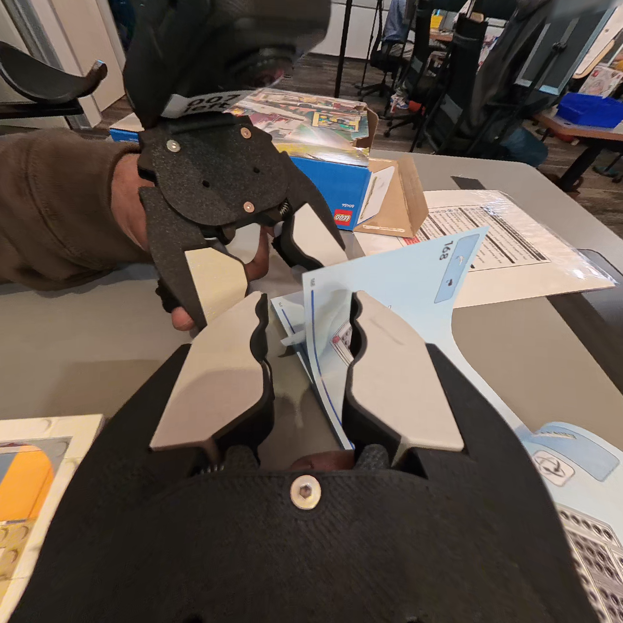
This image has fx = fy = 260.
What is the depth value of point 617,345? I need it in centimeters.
24.9
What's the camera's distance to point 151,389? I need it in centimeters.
7.5
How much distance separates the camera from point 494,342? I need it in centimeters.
23.7
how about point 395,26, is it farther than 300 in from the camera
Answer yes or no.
No.
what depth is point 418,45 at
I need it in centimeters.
252.5
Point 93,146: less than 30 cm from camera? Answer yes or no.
Yes.
